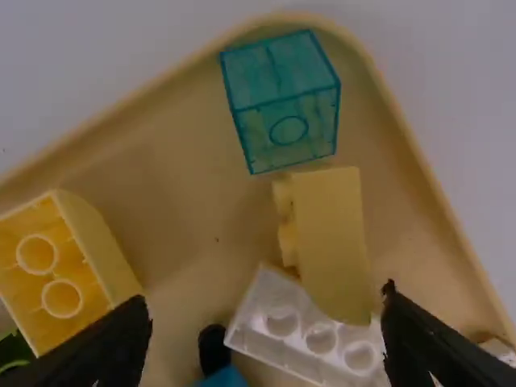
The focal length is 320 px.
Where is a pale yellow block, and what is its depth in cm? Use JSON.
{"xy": [332, 234], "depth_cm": 9.1}
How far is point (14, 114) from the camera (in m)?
0.120
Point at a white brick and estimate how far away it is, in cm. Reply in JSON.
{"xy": [282, 323], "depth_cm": 11.4}
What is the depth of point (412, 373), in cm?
8.0
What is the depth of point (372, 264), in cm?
12.5
